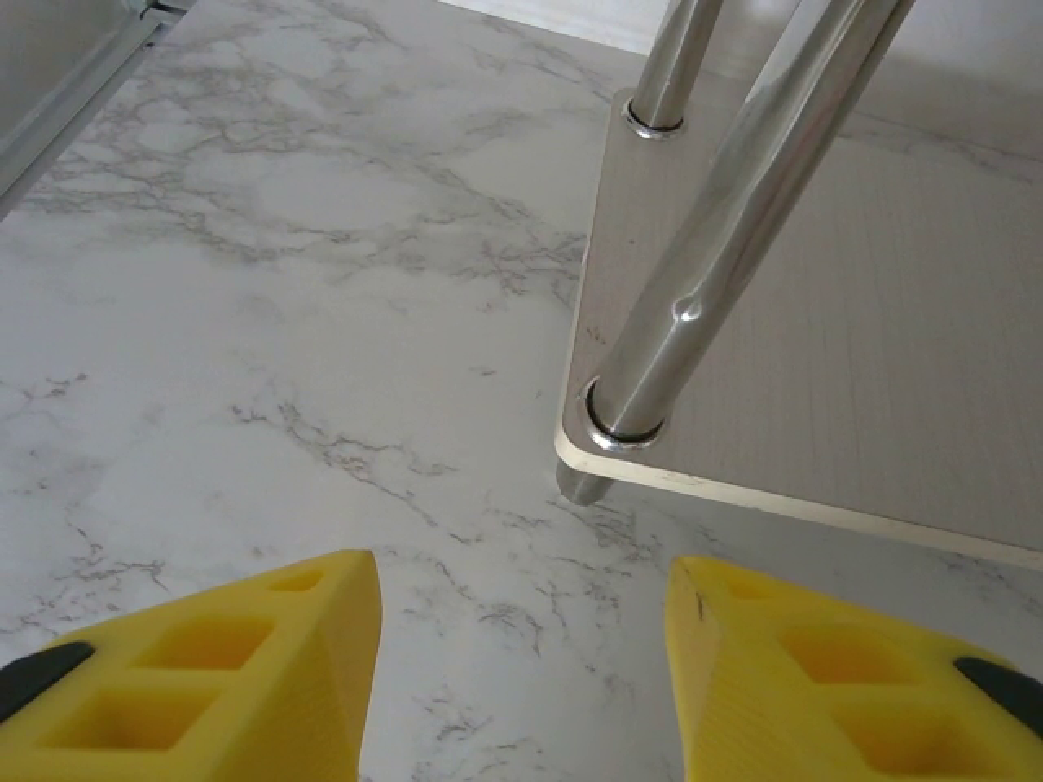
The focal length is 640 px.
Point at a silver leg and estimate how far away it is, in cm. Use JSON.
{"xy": [831, 48], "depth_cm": 9.7}
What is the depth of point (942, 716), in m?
0.056
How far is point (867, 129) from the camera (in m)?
0.429
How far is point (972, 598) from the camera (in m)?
0.273
